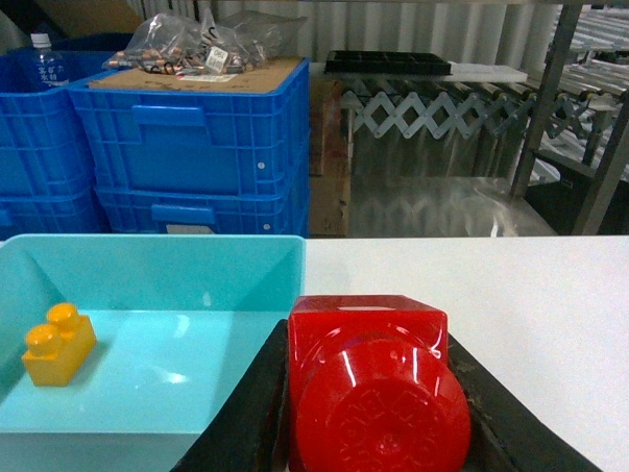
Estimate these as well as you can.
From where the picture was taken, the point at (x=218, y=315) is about forty-eight centimetres away.
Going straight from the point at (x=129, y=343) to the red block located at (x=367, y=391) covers forty-three centimetres.
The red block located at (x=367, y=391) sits six centimetres from the camera.
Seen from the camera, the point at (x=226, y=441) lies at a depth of six centimetres.
